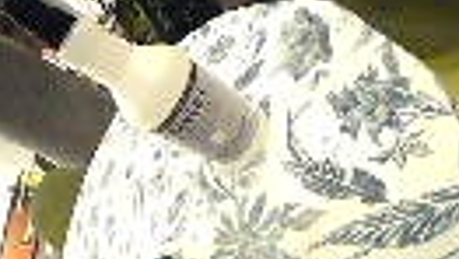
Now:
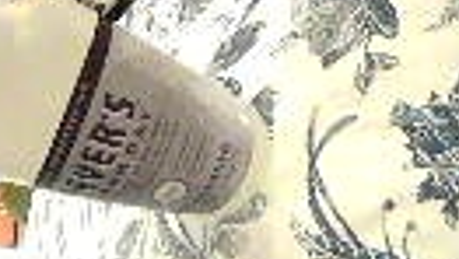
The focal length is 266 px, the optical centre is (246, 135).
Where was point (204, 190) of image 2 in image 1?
[234, 139]
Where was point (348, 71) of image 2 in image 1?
[307, 81]
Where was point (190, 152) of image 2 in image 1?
[229, 116]
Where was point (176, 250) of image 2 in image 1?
[214, 196]
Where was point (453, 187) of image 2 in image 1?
[355, 125]
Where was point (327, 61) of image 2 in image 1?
[297, 78]
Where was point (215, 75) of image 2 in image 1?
[236, 93]
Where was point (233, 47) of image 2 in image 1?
[245, 76]
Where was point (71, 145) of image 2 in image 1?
[183, 105]
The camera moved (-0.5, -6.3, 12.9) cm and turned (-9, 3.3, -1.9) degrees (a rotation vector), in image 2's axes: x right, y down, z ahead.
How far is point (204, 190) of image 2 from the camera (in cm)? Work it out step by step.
Same point in image 1: (234, 139)
Lens distortion: small
Corrected for the turn = (234, 139) rotated by (9, -3.3, 1.9) degrees = (219, 96)
Parallax in y = 96 - 190 = -94 px
Pixels from centre = 96 - 135 = -39 px
Depth = (focal length * move down - pixels from centre * move ahead) / parallax = (266 * (-6.3) - (-39) * 12.9) / (-94) = (-1675.8 - (-503.1)) / (-94) = -1172.7 / (-94) = 12.5 cm
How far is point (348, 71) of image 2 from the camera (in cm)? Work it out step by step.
Same point in image 1: (307, 81)
Lens distortion: too large to triangulate
Depth: about 14.3 cm
